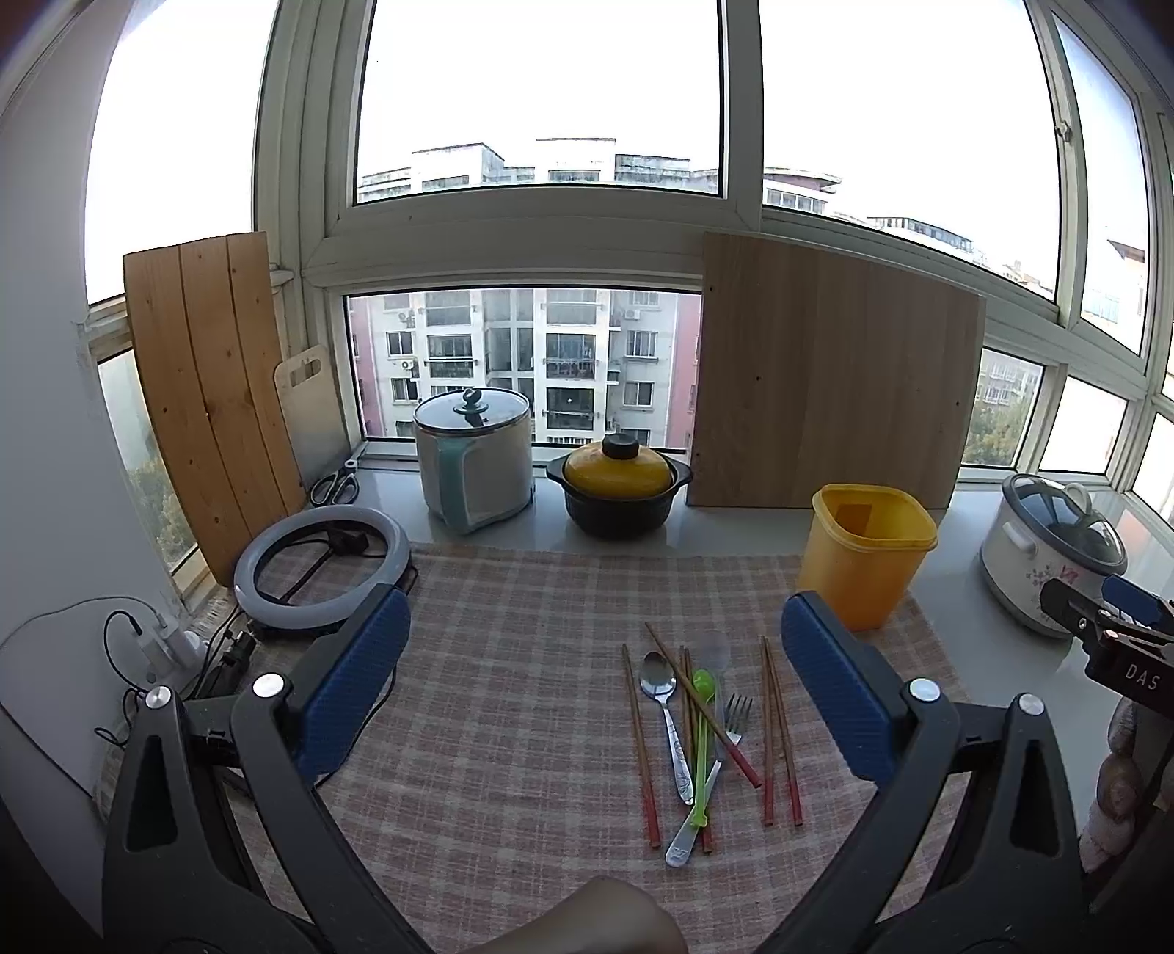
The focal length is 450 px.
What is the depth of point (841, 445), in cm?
64.6
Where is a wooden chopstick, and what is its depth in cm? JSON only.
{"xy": [776, 693], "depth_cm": 37.4}
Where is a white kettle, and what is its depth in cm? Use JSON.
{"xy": [475, 432], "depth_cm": 55.7}
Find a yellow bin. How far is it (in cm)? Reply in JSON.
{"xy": [874, 544], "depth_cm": 37.0}
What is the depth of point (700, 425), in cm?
64.7
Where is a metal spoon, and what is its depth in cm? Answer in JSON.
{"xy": [658, 680], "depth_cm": 39.9}
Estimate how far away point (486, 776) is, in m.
0.30
